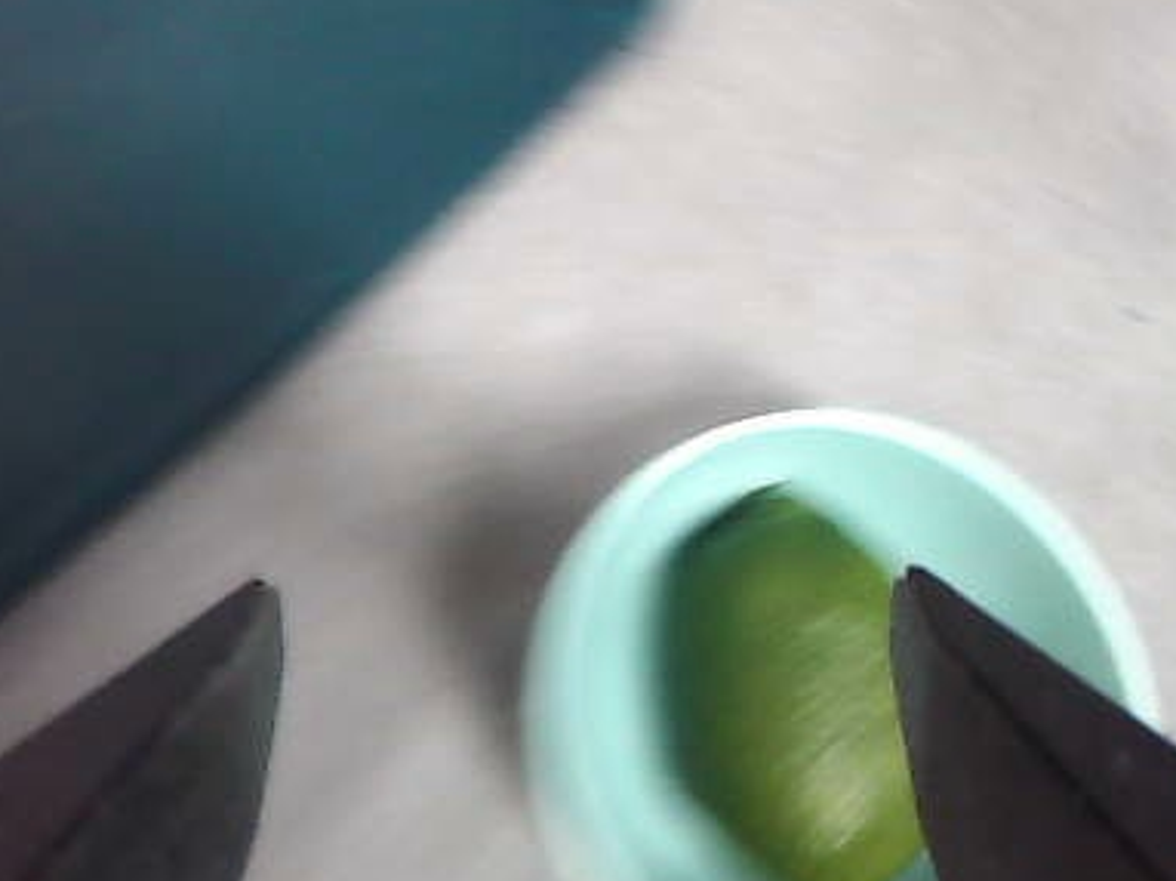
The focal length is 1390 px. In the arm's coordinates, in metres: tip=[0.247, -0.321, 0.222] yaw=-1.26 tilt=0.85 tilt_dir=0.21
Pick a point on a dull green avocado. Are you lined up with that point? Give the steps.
Dull green avocado: at (777, 608)
Going straight down, the gripper lands at: (493, 852)
Offset right in the image ≈ 0.053 m
Offset up in the image ≈ 0.041 m
Image right, in the arm's axes = (cos(yaw), sin(yaw)) = (cos(-1.26), sin(-1.26)) = (0.306, -0.952)
Image up, in the arm's axes = (-sin(yaw), cos(yaw)) = (0.952, 0.306)
Move = offset right · image right + offset up · image up = 0.053 · (0.306, -0.952) + 0.041 · (0.952, 0.306) = (0.055, -0.038) m
Goal = tip + move = (0.247, -0.321) + (0.055, -0.038) = (0.302, -0.359) m
Distance to move = √(0.055² + (-0.038)²) = 0.067 m
Lined up (within 0.02 m)? 0.067 ≥ 0.02, so no
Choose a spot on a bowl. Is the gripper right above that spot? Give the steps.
Bowl: at (648, 864)
Going straight down, the gripper lands at: (493, 852)
Offset right in the image ≈ 0.033 m
Offset up in the image ≈ -0.002 m
Image right, in the arm's axes = (cos(yaw), sin(yaw)) = (cos(-1.26), sin(-1.26)) = (0.306, -0.952)
Image up, in the arm's axes = (-sin(yaw), cos(yaw)) = (0.952, 0.306)
Move = offset right · image right + offset up · image up = 0.033 · (0.306, -0.952) + (-0.002) · (0.952, 0.306) = (0.008, -0.032) m
Goal = tip + move = (0.247, -0.321) + (0.008, -0.032) = (0.255, -0.353) m
Distance to move = √(0.008² + (-0.032)²) = 0.033 m
Lined up (within 0.02 m)? 0.033 ≥ 0.02, so no
